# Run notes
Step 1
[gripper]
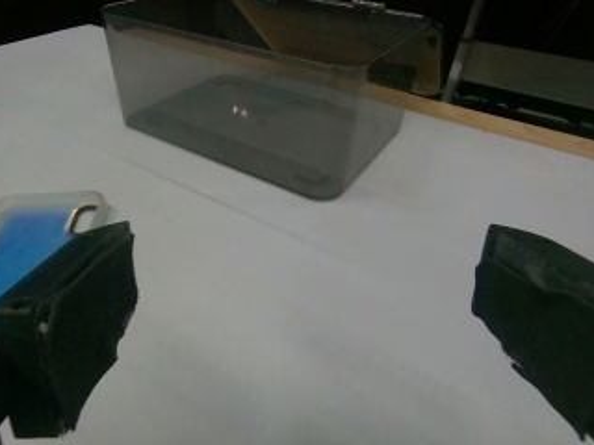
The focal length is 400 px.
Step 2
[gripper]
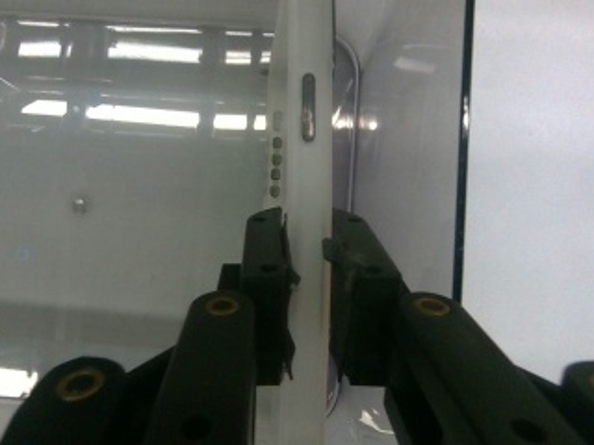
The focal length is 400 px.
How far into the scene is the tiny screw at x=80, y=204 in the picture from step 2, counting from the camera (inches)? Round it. 6 in
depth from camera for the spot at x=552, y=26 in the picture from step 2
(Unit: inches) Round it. 7 in
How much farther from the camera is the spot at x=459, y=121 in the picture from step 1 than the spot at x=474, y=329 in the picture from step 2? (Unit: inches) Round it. 16 in
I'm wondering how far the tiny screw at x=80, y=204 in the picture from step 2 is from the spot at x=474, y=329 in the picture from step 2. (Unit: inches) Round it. 6 in
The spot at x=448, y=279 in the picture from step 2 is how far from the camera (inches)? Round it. 7 in
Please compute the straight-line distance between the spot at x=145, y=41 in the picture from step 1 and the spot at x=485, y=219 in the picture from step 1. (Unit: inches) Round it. 11 in
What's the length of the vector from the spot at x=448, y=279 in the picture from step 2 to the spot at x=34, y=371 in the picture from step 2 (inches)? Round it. 7 in
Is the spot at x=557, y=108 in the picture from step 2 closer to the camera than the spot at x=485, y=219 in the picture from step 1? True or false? true
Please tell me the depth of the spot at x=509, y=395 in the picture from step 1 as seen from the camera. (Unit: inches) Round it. 8 in
